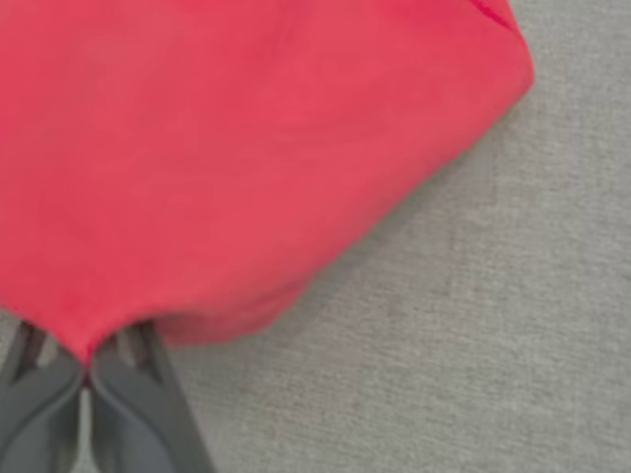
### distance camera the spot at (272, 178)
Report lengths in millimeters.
Its depth is about 228 mm.

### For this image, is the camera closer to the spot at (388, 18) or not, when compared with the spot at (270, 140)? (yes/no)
No.

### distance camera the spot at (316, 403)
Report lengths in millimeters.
237 mm or so.

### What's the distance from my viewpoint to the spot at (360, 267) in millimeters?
261 mm or so.

